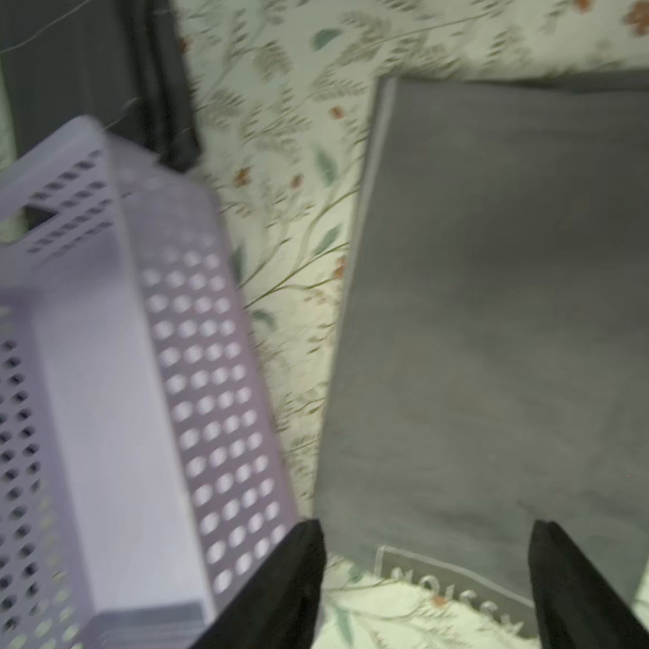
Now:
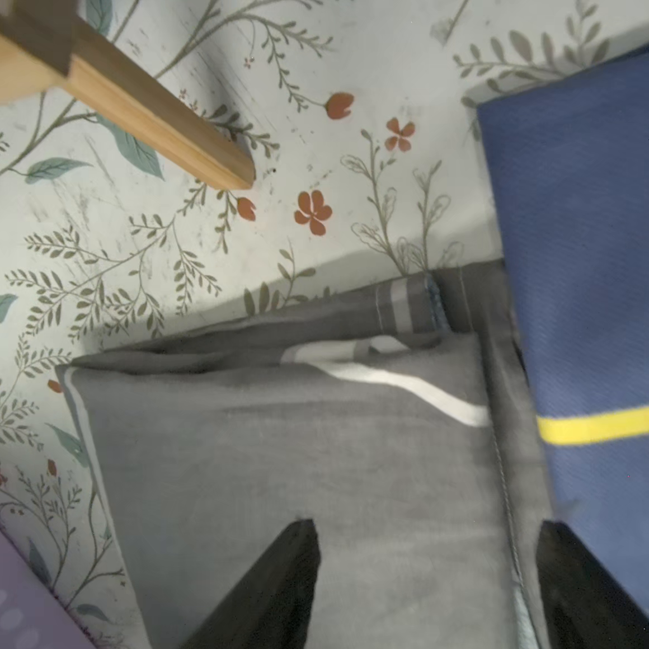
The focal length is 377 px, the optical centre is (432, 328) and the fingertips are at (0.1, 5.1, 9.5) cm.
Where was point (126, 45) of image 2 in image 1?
out of view
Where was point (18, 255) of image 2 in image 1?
[362, 0]
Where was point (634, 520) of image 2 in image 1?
out of view
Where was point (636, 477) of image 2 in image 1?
out of view
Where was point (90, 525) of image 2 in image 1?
[306, 239]
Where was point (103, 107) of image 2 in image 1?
out of view
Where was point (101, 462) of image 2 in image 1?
[383, 160]
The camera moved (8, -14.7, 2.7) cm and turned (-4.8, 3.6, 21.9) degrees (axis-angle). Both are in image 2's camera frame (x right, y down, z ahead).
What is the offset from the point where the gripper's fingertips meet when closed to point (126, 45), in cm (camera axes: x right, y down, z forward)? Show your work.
Match in image 1: out of view, so can't triangulate
Estimated depth ~ 15.9 cm
Right of the camera ~ -12.9 cm
Down from the camera ~ -11.2 cm
From the fingertips = (right, down, depth) - fingertips = (-12.9, -11.2, 15.9) - (0.1, 5.1, 9.5) = (-13.0, -16.3, 6.4) cm
Between the fingers? no
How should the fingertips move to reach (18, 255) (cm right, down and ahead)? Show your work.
Match in image 1: (362, 0)
Lens distortion: small, but non-square pixels can throw off triangulation
Estimated depth ~ 19.4 cm
Right of the camera ~ -21.4 cm
Down from the camera ~ -3.5 cm
From the fingertips = (right, down, depth) - fingertips = (-21.4, -3.5, 19.4) - (0.1, 5.1, 9.5) = (-21.5, -8.6, 9.9) cm
Between the fingers? no
